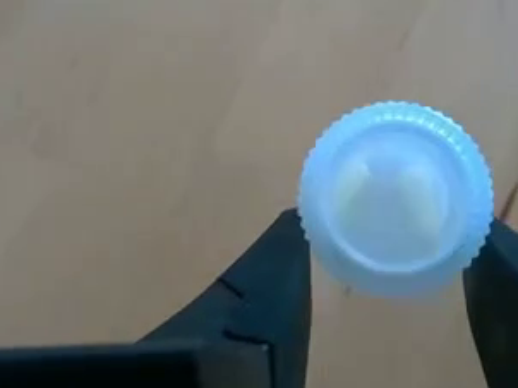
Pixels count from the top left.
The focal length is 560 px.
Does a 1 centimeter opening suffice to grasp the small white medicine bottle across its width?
Nope

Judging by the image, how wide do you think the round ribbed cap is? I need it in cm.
2.9 centimeters

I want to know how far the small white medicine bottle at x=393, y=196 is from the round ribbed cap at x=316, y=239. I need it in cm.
1.3 centimeters

